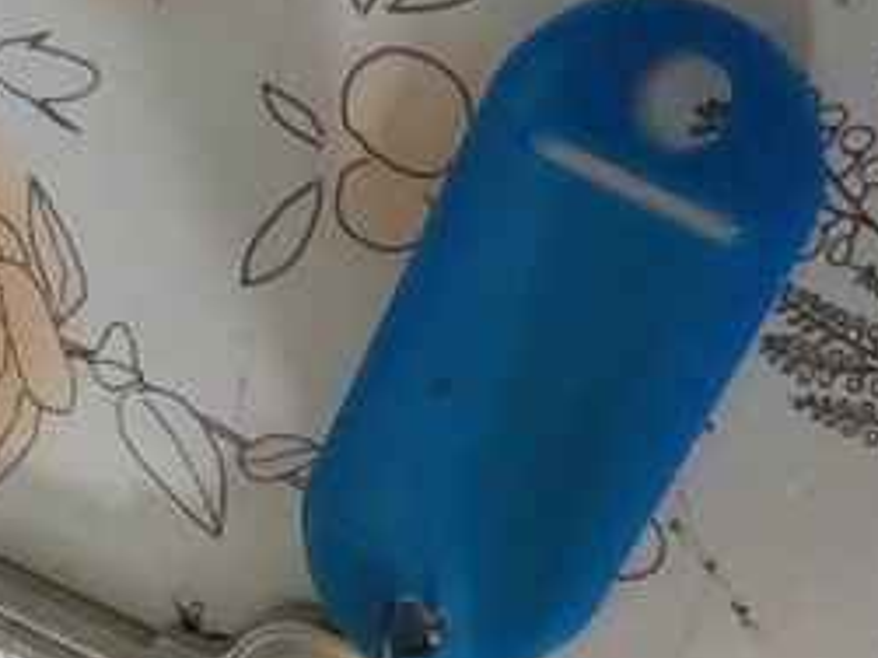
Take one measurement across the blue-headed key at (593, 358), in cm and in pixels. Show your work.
Actual size: about 2.2 cm
Endpoints: (406, 264), (709, 416)
Size in pixels = sqrt((709 - 406)^2 + (416 - 264)^2) = 339 px
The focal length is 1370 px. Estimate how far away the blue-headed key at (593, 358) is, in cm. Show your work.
Distance = focal length * actual size / size in pixels = 1370 * 2.2 / 339 = 8.9 cm
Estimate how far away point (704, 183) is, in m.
0.082
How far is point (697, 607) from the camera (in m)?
0.094
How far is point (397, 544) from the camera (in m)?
0.091
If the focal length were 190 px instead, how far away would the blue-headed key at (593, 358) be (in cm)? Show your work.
Distance = focal length * actual size / size in pixels = 190 * 2.2 / 339 = 1.2 cm
